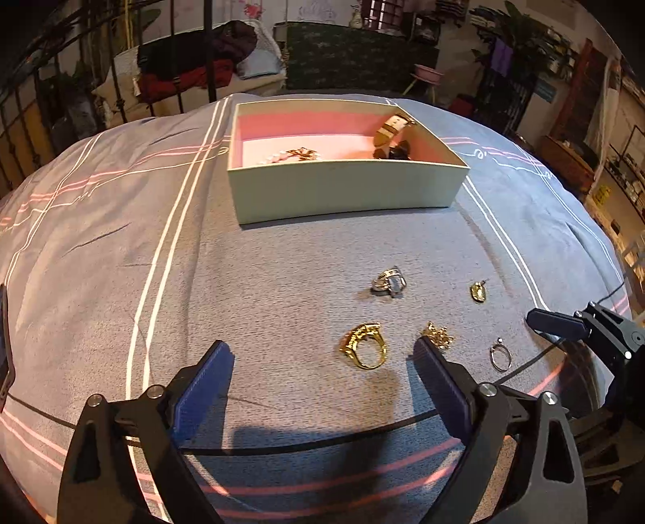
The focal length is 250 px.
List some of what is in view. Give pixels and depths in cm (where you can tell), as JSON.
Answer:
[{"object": "silver ring", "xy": [388, 282]}, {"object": "gold pendant", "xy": [478, 290], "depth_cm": 15.7}, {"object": "tan watch", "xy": [393, 129], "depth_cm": 20.8}, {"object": "pale open box", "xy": [346, 189], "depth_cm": 17.4}, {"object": "chunky gold ring", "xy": [363, 346]}, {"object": "grey-blue bedspread", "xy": [281, 258], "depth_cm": 16.1}]

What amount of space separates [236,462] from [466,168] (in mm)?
263

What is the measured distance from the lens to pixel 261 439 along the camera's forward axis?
93 millimetres

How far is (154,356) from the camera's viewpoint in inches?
4.52

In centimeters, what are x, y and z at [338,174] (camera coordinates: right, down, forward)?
(1.1, -6.7, 16.2)

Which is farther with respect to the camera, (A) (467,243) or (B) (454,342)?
(A) (467,243)

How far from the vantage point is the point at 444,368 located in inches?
3.20

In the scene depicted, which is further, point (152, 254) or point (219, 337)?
point (152, 254)

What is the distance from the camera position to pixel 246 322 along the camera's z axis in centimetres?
13.2

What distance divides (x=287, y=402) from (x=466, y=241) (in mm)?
188

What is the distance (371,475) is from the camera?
8.5 cm

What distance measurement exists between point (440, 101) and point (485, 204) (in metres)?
3.053

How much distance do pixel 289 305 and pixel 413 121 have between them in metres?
0.220

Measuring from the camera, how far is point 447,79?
2.035 m

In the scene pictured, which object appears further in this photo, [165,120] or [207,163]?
[165,120]

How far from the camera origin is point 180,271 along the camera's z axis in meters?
0.157

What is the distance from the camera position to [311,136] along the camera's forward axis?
27.1cm

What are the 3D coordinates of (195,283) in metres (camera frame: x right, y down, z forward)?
(-0.083, 0.008, 0.147)
